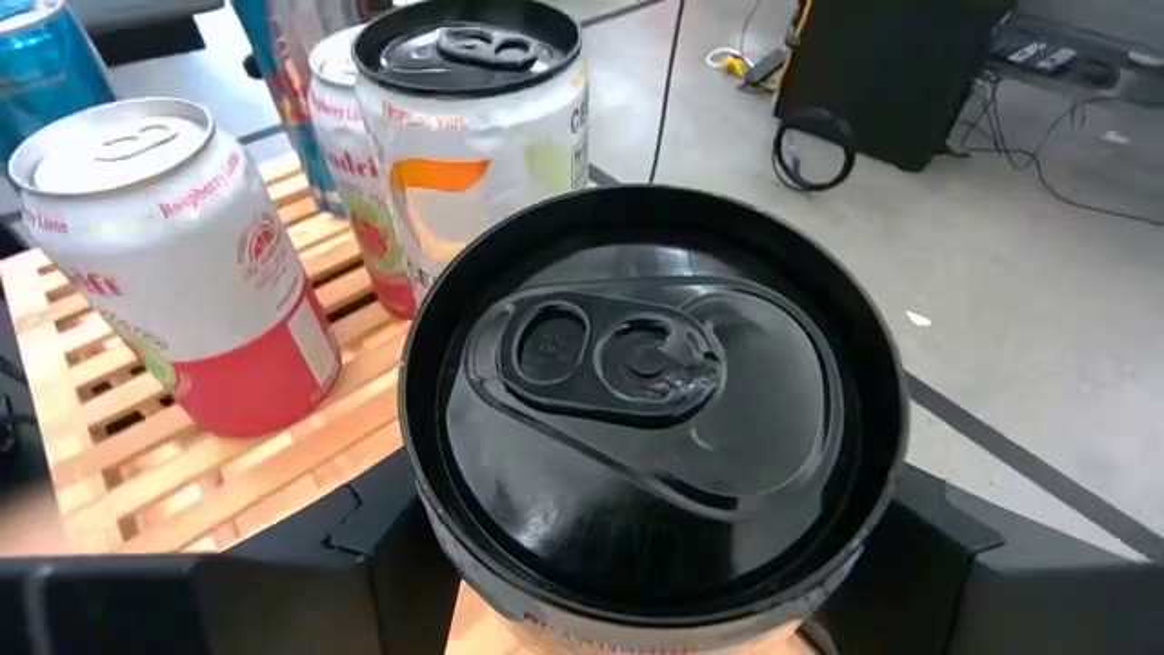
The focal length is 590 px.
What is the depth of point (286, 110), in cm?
29.5
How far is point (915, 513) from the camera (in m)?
0.07
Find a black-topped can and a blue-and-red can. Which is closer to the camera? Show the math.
Black-topped can: pixel (652, 397), depth ≈ 6.9 cm
Blue-and-red can: pixel (55, 82), depth ≈ 21.5 cm
Compare the depths: 6.9 < 21.5
Closer: black-topped can
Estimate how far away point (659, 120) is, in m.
2.35
